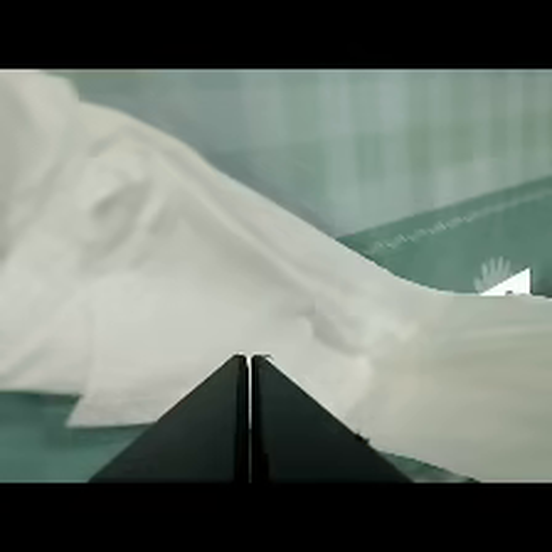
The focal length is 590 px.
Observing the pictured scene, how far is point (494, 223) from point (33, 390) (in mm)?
547

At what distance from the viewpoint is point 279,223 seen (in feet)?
1.458

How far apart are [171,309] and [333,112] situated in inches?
8.30

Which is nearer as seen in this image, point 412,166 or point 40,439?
point 40,439

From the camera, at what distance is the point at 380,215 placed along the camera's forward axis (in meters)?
0.530

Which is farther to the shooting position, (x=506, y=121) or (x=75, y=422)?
(x=506, y=121)

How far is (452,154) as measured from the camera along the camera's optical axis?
601 millimetres

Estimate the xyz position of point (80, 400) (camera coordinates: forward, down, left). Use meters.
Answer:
(0.348, 0.068, 0.104)

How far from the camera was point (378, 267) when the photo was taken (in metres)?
0.536

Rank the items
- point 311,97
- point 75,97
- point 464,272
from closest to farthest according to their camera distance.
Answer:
1. point 75,97
2. point 311,97
3. point 464,272

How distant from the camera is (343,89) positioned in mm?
475

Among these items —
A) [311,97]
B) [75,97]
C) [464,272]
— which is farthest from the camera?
[464,272]

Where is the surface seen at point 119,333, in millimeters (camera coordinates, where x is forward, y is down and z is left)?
(361, 30, 84)

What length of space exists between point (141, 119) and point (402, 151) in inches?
10.93

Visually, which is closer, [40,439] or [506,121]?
[40,439]

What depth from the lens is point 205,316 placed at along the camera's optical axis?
16.00 inches

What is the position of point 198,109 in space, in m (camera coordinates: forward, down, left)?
(0.380, -0.113, 0.038)

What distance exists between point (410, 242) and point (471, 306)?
5.80 inches

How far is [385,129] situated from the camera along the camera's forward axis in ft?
1.705

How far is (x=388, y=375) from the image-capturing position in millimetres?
571

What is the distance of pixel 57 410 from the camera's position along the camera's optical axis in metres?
0.339

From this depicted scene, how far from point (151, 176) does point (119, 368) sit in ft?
0.392

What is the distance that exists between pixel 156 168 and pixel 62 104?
68mm
